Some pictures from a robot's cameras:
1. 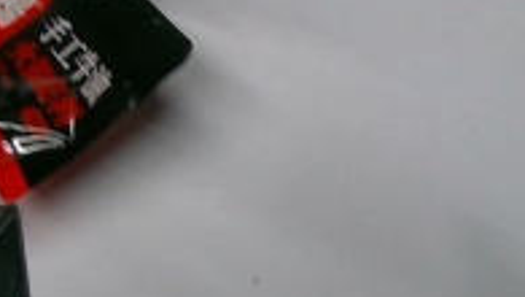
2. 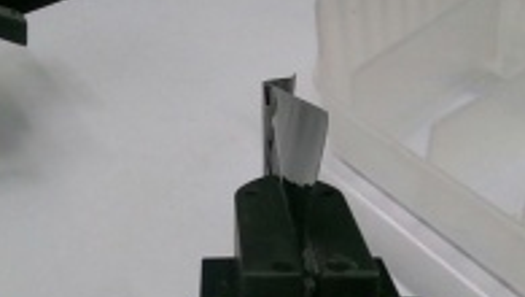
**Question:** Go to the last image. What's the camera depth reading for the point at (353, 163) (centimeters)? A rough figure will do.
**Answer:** 33

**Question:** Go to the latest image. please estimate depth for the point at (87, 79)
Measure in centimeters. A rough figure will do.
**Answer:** 45

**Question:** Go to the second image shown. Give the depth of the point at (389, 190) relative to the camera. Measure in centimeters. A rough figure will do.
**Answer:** 31

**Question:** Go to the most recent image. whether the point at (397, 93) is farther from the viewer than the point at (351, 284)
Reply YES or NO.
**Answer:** YES

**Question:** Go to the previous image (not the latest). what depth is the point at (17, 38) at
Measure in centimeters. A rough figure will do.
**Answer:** 18

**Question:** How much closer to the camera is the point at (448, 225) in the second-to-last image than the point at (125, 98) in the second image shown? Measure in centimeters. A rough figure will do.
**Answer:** 27

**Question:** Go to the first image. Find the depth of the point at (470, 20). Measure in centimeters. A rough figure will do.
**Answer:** 19

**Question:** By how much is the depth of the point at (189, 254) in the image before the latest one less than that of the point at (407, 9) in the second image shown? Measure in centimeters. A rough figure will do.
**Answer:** 19

